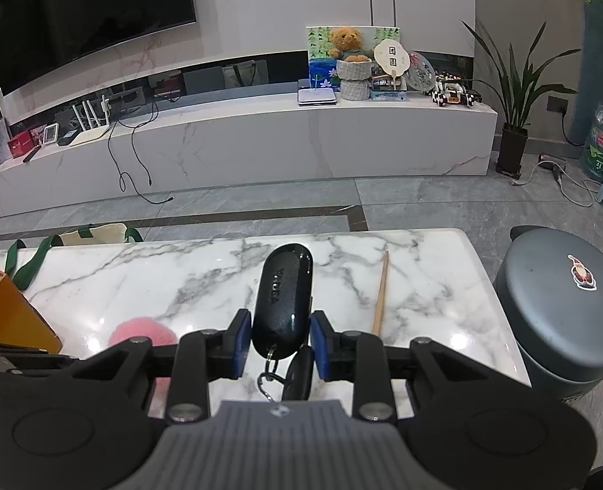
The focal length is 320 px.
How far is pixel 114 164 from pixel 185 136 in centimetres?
37.4

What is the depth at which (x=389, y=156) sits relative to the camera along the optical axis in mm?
1235

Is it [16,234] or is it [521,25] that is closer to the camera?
[521,25]

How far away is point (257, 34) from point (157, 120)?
0.557m

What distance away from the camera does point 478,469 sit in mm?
38

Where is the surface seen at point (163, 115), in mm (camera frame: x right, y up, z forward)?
(-595, 566, 1251)

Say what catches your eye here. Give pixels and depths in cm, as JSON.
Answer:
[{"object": "black key fob", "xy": [285, 296], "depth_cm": 13.9}]

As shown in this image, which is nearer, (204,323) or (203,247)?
(204,323)

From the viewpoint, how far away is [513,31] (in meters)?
1.015

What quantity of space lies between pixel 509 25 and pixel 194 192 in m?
1.655

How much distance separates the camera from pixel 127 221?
1.198m

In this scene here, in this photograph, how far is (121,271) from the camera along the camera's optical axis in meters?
0.378

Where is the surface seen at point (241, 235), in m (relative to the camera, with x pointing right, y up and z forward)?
(-0.200, 0.032, 1.078)

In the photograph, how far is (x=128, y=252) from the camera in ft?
1.332

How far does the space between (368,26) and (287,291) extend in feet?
4.437

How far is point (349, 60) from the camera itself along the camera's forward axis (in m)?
1.080

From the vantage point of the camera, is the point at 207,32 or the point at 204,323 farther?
the point at 207,32

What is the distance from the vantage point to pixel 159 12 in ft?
3.124
